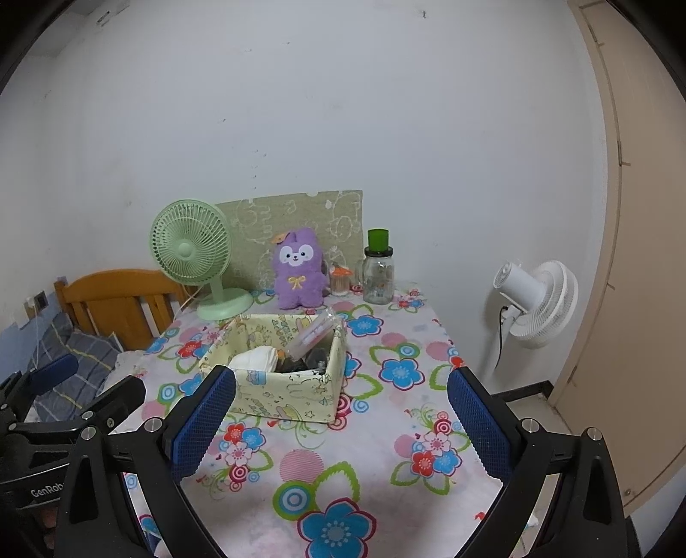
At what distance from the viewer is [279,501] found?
0.236 metres

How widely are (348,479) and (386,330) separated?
0.346 meters

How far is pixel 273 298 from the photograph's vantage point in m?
0.748

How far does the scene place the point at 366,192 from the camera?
2.282 feet

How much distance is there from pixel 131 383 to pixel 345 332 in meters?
0.351

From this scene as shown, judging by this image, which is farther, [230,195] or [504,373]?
[504,373]

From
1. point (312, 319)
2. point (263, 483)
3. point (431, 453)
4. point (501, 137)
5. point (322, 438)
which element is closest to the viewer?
point (263, 483)

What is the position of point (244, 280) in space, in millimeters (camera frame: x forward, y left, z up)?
(797, 305, 42)

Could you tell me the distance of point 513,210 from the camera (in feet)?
2.308

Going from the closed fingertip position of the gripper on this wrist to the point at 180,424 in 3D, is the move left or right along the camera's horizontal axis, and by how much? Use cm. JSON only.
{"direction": "left", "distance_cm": 5.3}

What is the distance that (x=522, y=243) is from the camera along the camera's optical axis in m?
0.749

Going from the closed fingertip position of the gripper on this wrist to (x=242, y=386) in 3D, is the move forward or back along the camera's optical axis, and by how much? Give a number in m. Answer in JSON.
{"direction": "forward", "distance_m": 0.195}

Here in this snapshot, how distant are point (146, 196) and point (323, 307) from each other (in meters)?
0.702

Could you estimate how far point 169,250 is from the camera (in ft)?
1.678

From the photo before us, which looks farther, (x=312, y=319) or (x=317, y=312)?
(x=317, y=312)

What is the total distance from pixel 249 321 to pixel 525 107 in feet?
3.371

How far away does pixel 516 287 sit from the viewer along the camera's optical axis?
2.061 ft

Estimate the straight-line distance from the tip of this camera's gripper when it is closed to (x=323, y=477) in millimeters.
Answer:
236

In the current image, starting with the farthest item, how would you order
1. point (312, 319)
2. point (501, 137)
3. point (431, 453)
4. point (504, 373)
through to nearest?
point (504, 373)
point (501, 137)
point (312, 319)
point (431, 453)

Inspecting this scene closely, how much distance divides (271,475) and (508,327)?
75.7cm

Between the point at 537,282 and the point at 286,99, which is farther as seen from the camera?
the point at 537,282

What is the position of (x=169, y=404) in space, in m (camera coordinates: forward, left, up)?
(0.370, 0.307, -0.196)

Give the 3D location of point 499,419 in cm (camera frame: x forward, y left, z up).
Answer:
(6.9, -5.3, -4.2)

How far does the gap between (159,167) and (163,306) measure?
48.2 cm

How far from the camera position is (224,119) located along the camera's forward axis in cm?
58.6

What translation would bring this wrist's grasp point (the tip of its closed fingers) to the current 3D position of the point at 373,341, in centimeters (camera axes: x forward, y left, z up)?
(40.3, -6.5, -6.1)

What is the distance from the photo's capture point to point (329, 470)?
279mm
